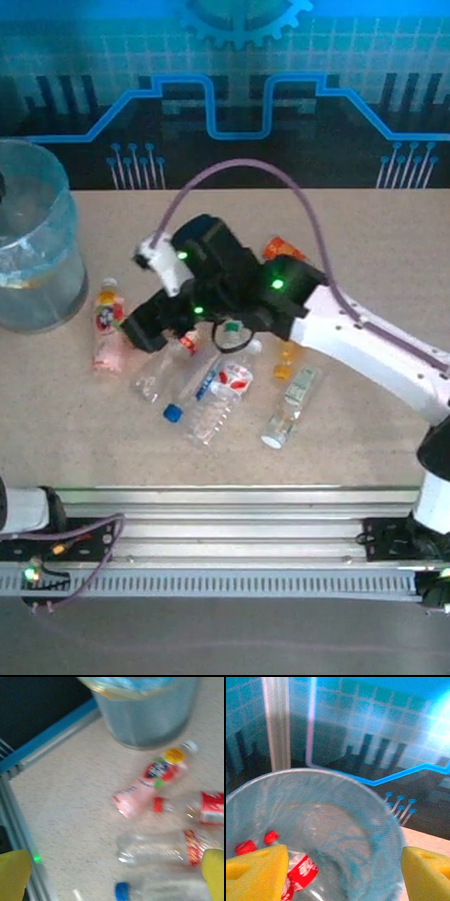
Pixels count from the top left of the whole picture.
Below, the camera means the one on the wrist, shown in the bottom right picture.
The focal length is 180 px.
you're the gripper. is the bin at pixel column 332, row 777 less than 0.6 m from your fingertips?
Yes
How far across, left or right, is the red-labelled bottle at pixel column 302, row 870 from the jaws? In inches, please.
3.2 in to the left
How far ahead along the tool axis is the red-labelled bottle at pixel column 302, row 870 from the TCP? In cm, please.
Approximately 17.5 cm
